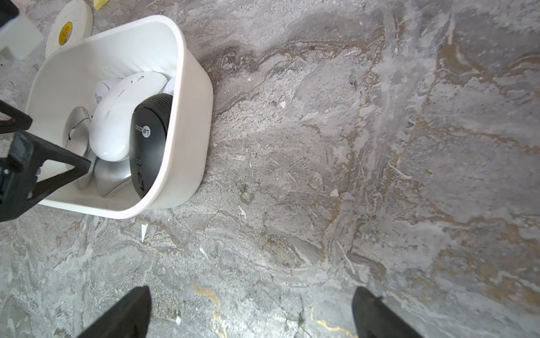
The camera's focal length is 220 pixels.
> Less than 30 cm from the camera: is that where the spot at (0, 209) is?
Yes
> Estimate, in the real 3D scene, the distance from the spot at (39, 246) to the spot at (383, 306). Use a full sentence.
Measured point to point, the spot at (39, 246) and the spot at (383, 306) are 44.7 cm apart.
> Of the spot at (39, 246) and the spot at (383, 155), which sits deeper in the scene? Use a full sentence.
In this photo, of the spot at (39, 246) and the spot at (383, 155), the more distant one is the spot at (39, 246).
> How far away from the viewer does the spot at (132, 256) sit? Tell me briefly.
The camera depth at the spot at (132, 256) is 23.1 cm.
